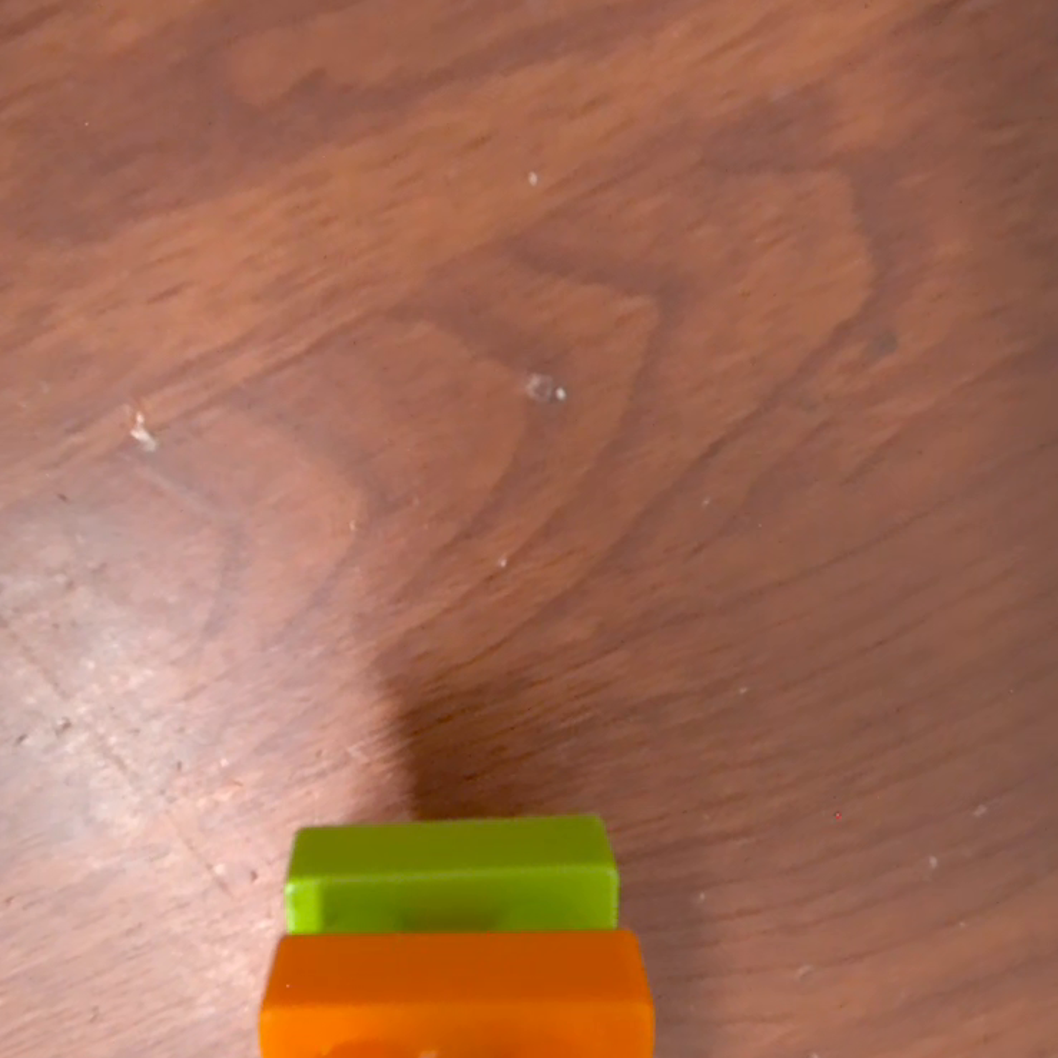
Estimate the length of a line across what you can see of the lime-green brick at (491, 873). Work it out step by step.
Actual span ≈ 3.2 cm
Edge pixels: (288, 877), (616, 872)
Span in the image = √((616 − 288)² + (877 − 872)²) = 328 px
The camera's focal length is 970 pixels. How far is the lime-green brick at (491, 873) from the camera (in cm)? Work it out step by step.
Depth = focal length × actual span ÷ span in the image = 970 × 3.2 ÷ 328 = 9.5 cm
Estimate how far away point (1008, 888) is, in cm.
12.7
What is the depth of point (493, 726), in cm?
11.6
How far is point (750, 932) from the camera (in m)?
0.13
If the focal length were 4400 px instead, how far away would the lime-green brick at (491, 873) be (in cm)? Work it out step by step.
Depth = focal length × actual span ÷ span in the image = 4400 × 3.2 ÷ 328 = 42.9 cm
